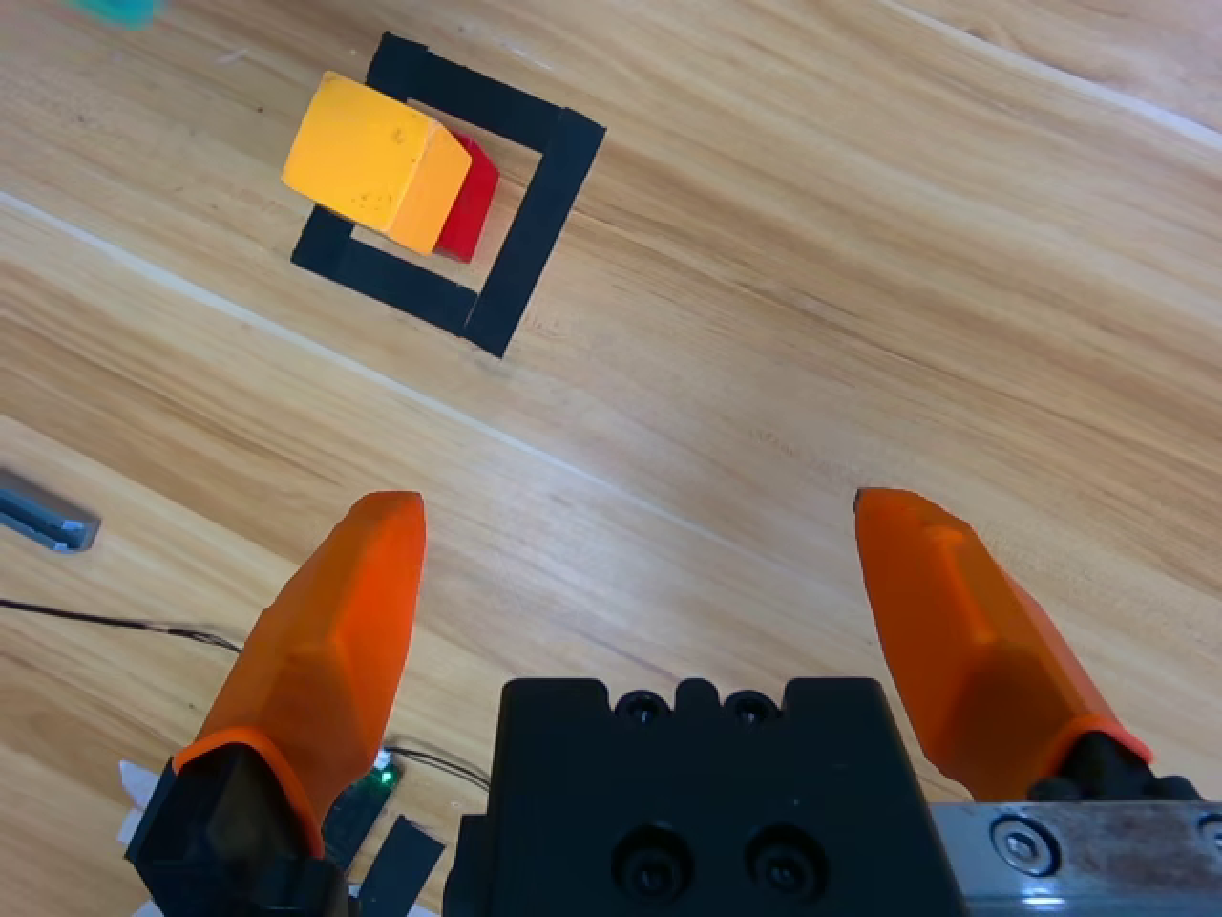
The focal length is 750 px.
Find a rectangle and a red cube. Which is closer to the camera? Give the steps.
Rectangle: pixel (529, 230), depth ≈ 30.8 cm
Red cube: pixel (464, 201), depth ≈ 27.9 cm
Depths: 27.9 < 30.8
Closer to the camera: red cube
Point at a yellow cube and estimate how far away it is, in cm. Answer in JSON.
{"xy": [371, 159], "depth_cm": 23.2}
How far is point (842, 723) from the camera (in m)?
0.078
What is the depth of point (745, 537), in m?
0.308
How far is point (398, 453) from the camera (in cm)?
32.0
